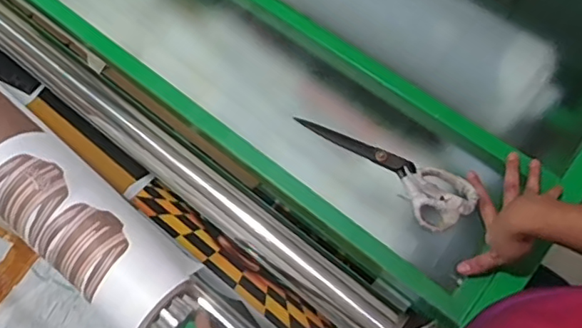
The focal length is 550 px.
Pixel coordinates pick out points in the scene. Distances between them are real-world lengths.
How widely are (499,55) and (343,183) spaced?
16.62 inches

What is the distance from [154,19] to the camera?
1.310 meters

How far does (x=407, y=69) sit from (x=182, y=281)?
70.1cm

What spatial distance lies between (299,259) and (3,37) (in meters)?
0.656

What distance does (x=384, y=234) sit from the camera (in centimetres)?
110.1

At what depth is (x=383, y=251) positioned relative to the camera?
0.797 m

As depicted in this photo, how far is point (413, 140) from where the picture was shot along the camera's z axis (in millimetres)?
1153

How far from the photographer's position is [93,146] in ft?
4.670

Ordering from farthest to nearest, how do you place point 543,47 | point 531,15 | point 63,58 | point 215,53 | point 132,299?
point 531,15
point 215,53
point 543,47
point 63,58
point 132,299

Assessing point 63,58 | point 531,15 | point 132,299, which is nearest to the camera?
point 132,299

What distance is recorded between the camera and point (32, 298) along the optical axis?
157.6cm

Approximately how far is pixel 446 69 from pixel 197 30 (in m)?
0.571

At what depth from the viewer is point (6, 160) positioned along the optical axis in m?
0.837

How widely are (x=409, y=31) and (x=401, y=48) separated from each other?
0.042m

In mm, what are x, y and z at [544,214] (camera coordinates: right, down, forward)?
(296, 59, 640)

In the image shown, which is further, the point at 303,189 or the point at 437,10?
the point at 437,10

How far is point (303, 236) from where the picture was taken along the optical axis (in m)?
0.814

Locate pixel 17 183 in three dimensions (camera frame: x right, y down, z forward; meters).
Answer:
(-0.410, 0.029, 0.822)

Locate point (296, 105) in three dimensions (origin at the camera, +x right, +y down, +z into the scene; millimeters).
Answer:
(11, -124, 1168)

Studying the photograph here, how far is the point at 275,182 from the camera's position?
84.6cm

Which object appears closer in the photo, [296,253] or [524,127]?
[296,253]

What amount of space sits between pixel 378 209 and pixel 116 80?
55.5 centimetres

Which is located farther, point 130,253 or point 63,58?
point 63,58
